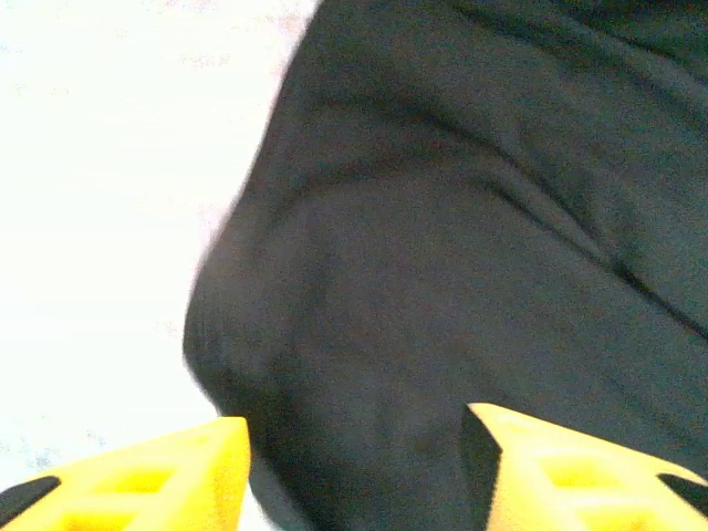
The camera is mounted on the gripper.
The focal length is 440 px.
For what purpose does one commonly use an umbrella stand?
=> An umbrella stand is commonly used to hold umbrellas when they are not in use.
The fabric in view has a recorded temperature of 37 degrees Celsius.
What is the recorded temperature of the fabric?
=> The recorded temperature of the fabric is 37 degrees Celsius.
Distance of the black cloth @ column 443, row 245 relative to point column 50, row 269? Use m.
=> 0.164
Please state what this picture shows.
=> The picture shows a dark, creased piece of fabric on a pale surface, with two yellow gripper fingers at the bottom edge.
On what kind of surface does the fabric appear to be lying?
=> The fabric appears to be lying on a pale, nearly white surface.
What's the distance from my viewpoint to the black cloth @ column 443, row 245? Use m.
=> 0.175
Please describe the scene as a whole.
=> A dark, creased fabric fills most of the view, extending beyond the right side of the frame. A bright, washed-out surface is visible on the left. Two yellow gripper fingers with dark parts reach in from the bottom corners.
